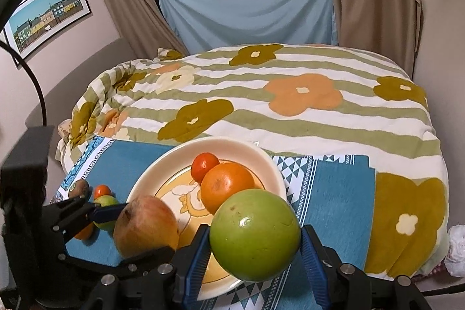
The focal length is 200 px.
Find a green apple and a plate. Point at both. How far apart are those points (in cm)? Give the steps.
Green apple: at (254, 228), depth ≈ 9.5 cm
Plate: at (167, 179), depth ≈ 26.6 cm
Gap in the image plane ≈ 12.5 cm
Depth gap = 26.6 − 9.5 = 17.1 cm
Total distance = √(gap in the image plane² + depth gap²) = √(12.5² + 17.1²) = 21.2 cm
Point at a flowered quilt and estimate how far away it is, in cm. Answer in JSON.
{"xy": [293, 100], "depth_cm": 63.5}
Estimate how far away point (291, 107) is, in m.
0.62
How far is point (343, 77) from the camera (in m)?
0.66
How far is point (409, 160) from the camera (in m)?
0.40
